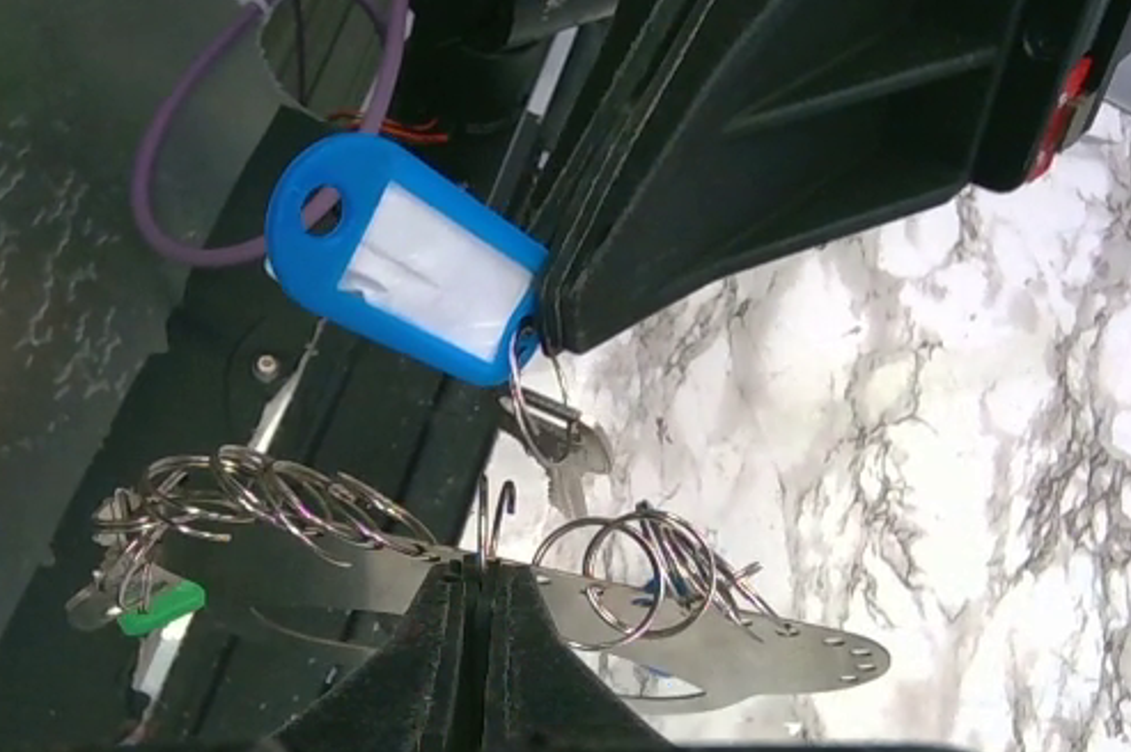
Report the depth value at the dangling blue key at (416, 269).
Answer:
113 mm
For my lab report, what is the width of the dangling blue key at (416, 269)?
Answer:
22 mm
